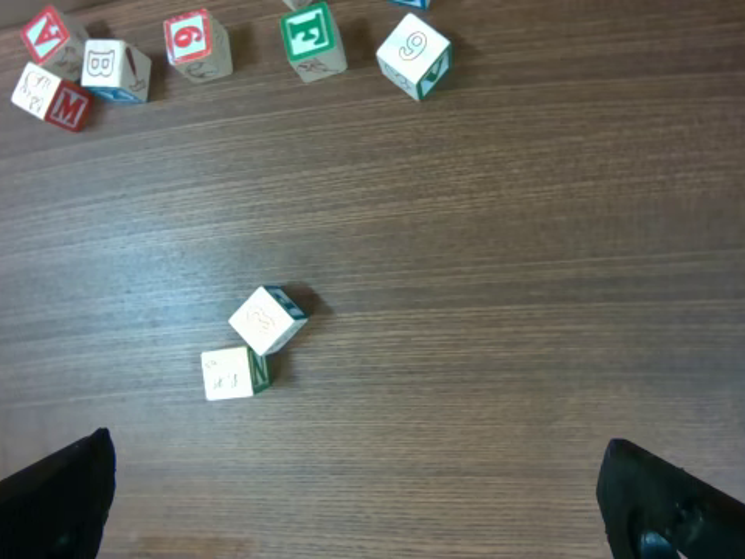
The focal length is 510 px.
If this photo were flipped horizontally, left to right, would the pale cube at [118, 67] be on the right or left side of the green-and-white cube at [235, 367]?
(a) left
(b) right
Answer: (b) right
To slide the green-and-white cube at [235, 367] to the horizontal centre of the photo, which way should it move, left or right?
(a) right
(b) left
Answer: (a) right
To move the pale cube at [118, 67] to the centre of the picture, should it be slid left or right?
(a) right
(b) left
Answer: (a) right
